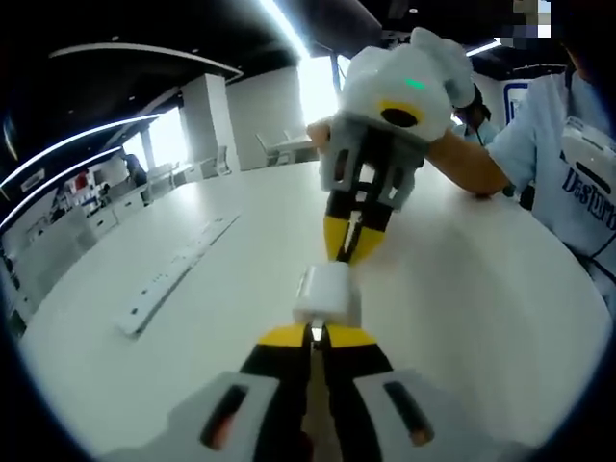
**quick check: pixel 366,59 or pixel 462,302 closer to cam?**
Pixel 366,59

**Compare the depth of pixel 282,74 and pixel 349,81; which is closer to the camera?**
Pixel 349,81

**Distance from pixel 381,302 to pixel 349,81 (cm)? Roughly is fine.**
16 centimetres

